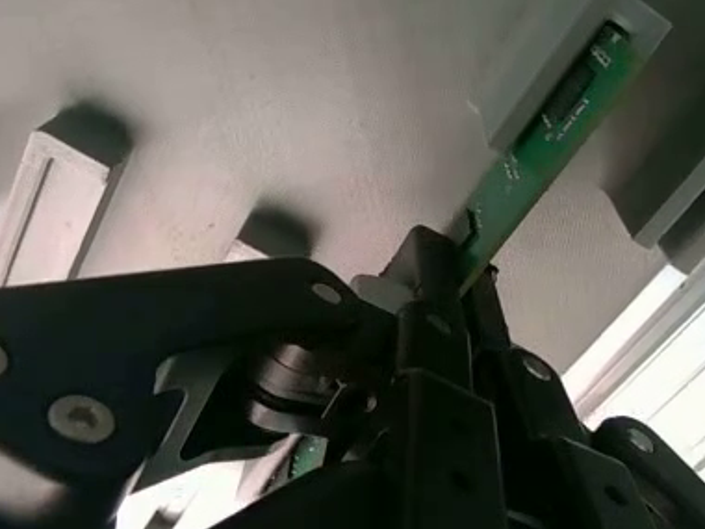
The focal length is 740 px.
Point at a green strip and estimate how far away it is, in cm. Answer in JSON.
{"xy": [598, 77], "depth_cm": 13.1}
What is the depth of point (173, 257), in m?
0.180
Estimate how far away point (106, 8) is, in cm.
15.0
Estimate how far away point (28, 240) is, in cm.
16.9
